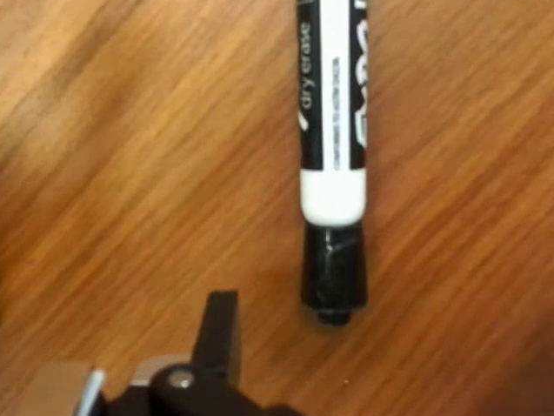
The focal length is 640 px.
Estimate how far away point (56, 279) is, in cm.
18.9
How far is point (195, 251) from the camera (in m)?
0.19
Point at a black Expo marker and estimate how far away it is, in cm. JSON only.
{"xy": [336, 72], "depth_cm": 16.1}
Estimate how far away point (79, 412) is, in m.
0.10
